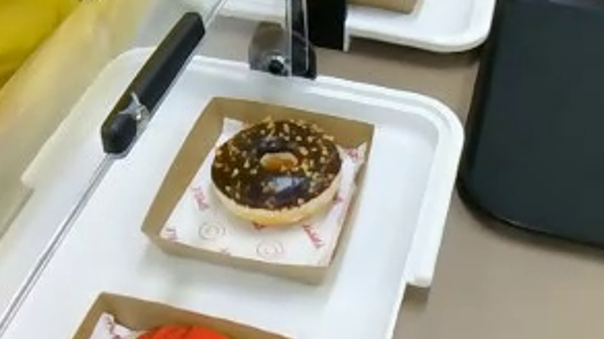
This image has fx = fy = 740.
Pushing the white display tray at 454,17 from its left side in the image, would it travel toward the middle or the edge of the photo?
The edge.
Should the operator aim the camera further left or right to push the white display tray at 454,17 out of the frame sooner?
Left.
